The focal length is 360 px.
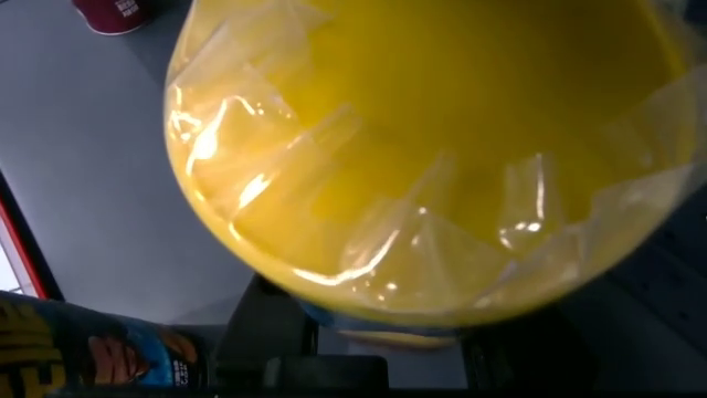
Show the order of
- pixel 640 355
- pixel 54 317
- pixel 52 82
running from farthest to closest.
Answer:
pixel 52 82
pixel 640 355
pixel 54 317

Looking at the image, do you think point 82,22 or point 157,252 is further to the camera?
point 82,22

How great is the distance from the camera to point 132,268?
9.88 inches

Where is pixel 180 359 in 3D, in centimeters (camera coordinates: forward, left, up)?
(19.7, 9.3, -8.7)

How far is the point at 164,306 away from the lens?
23.9cm

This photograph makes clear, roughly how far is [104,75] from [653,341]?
475 mm

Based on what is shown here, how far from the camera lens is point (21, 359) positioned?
0.113 m

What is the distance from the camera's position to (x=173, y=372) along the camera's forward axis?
187 millimetres

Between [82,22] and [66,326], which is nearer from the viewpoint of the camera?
[66,326]

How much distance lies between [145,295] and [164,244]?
3.6cm

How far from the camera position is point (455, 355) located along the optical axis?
227 millimetres

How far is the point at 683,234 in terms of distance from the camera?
0.194 m

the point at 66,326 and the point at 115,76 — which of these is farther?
the point at 115,76

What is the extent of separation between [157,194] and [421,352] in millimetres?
221

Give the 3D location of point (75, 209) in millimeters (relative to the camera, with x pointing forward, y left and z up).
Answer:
(271, 206, -7)

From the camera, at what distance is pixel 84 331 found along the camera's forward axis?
0.142 meters

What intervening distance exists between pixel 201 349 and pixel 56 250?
131 mm

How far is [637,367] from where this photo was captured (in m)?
0.226

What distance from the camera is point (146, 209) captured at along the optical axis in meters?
0.271

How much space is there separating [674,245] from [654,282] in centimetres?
3.7

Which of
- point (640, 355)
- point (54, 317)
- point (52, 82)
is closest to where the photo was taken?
point (54, 317)

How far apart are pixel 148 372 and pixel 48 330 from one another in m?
0.054

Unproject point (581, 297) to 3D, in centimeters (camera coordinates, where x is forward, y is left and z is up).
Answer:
(24.3, -15.3, -6.6)
